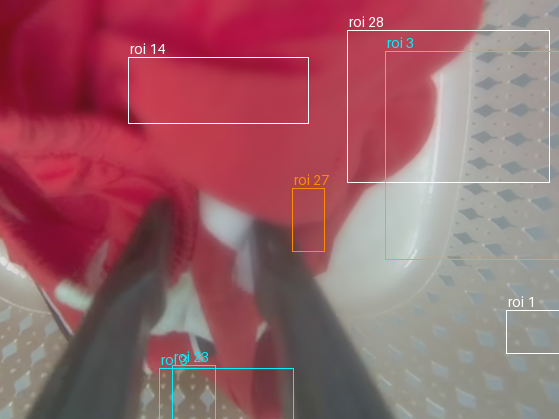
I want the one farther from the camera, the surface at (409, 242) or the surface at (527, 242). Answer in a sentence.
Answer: The surface at (409, 242) is farther.
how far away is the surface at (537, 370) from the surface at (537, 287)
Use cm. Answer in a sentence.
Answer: They're about 3cm apart.
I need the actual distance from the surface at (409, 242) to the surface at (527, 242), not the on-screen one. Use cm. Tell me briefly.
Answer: 6cm or so.
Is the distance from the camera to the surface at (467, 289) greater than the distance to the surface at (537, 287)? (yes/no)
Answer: Yes.
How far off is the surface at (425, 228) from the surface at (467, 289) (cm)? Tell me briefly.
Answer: About 4cm apart.
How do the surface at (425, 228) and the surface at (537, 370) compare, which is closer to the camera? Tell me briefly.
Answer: The surface at (537, 370).
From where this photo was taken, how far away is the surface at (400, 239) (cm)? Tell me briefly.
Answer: Close to 23cm.
